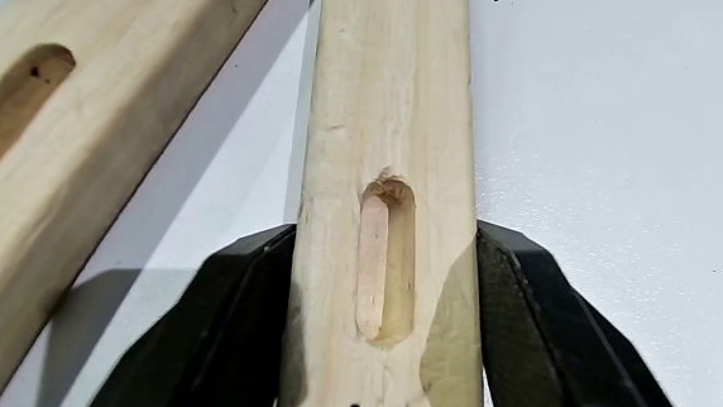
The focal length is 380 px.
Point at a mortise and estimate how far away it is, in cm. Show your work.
Pixel: (386, 274)
Endpoints: (384, 180), (384, 344)
Size in pixels = 344 − 180 = 164 px
True size ≈ 3.7 cm
Depth = focal length × true size ÷ size in pixels = 380 × 3.7 ÷ 164 = 8.6 cm
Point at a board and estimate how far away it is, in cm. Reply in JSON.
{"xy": [382, 373], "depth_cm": 7.3}
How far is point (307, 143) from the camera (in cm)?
9.2
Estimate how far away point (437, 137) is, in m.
0.09
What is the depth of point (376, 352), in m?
0.07
